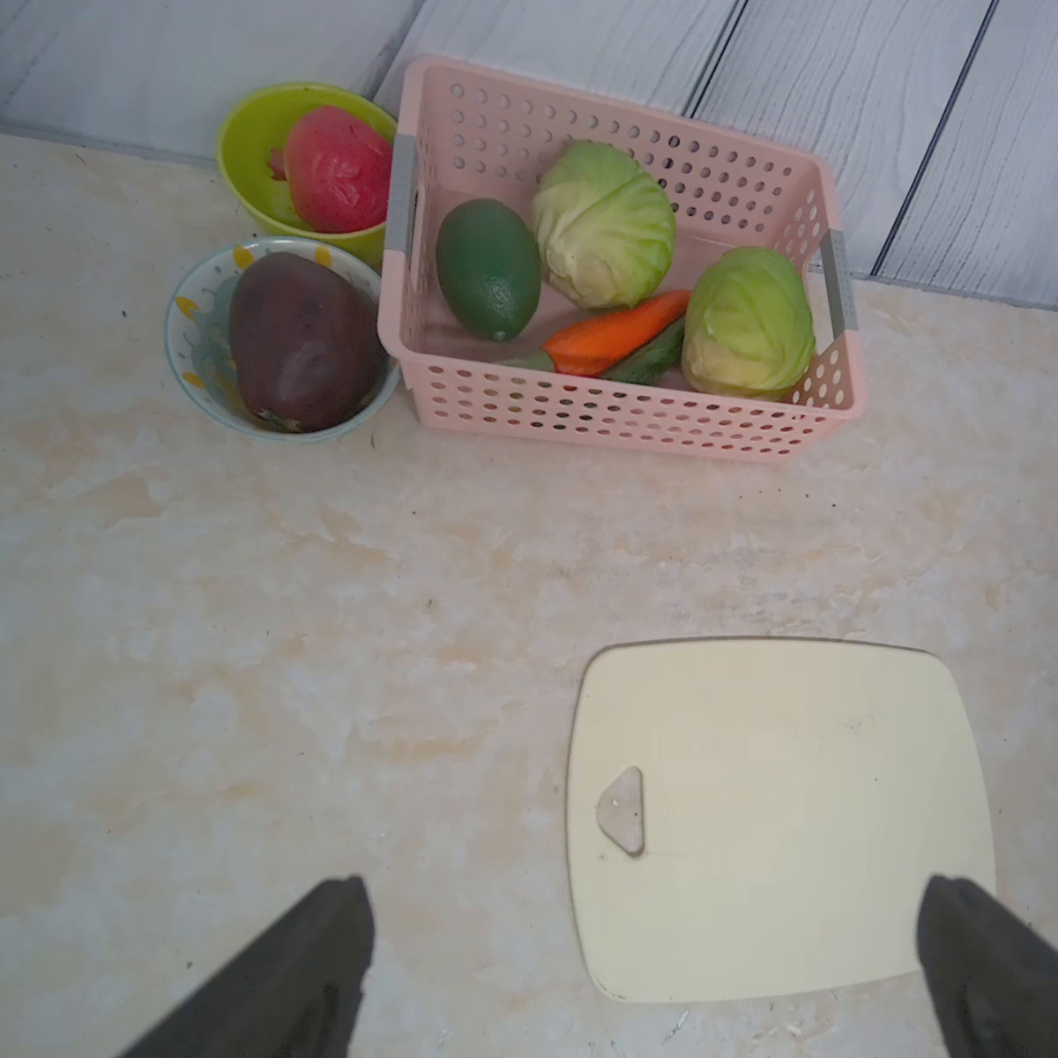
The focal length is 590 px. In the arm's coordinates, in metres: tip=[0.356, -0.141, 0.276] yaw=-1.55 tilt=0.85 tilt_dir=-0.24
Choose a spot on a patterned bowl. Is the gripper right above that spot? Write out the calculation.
Patterned bowl: pixel (198, 310)
Where the gripper would land: (491, 802)
Error right in the image ≈ -0.178 m
Error up in the image ≈ 0.240 m
Image right, in the arm's axes = (cos(yaw), sin(yaw)) = (cos(-1.55), sin(-1.55)) = (0.021, -1.000)
Image up, in the arm's axes = (-sin(yaw), cos(yaw)) = (1.000, 0.021)
Move = error right · image right + error up · image up = -0.178 · (0.021, -1.000) + 0.240 · (1.000, 0.021) = (0.236, 0.183) m
Goal = tip + move = (0.356, -0.141) + (0.236, 0.183) = (0.592, 0.042) m
Distance to move = √(0.236² + 0.183²) = 0.299 m
Lined up (within 0.02 m)? 0.299 ≥ 0.02, so no
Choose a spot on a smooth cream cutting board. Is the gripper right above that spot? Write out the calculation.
Smooth cream cutting board: pixel (804, 751)
Where the gripper would land: (491, 802)
Error right in the image ≈ 0.198 m
Error up in the image ≈ 0.026 m
Image right, in the arm's axes = (cos(yaw), sin(yaw)) = (cos(-1.55), sin(-1.55)) = (0.021, -1.000)
Image up, in the arm's axes = (-sin(yaw), cos(yaw)) = (1.000, 0.021)
Move = error right · image right + error up · image up = 0.198 · (0.021, -1.000) + 0.026 · (1.000, 0.021) = (0.030, -0.197) m
Goal = tip + move = (0.356, -0.141) + (0.030, -0.197) = (0.386, -0.338) m
Distance to move = √(0.030² + (-0.197)²) = 0.199 m
Lined up (within 0.02 m)? 0.199 ≥ 0.02, so no
